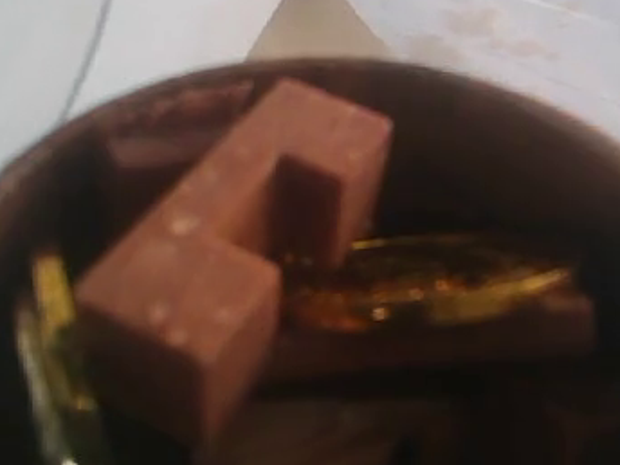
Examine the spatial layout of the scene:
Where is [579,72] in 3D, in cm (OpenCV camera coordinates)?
(17.6, -10.4, 57.9)

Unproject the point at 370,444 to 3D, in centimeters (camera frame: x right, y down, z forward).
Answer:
(0.6, 2.1, 9.0)

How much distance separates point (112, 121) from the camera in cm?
9.8

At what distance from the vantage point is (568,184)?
98 mm

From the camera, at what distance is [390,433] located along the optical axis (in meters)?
0.09

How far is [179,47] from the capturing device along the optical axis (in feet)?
1.56

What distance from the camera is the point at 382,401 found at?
9.6 cm

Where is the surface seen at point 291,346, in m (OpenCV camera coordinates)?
(-0.002, 0.011, 0.089)

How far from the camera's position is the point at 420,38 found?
0.60 m

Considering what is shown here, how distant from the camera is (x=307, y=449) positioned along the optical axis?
0.292ft

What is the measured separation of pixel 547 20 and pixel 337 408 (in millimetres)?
546

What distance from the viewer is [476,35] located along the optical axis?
23.40 inches

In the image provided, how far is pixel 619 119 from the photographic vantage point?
0.56 m
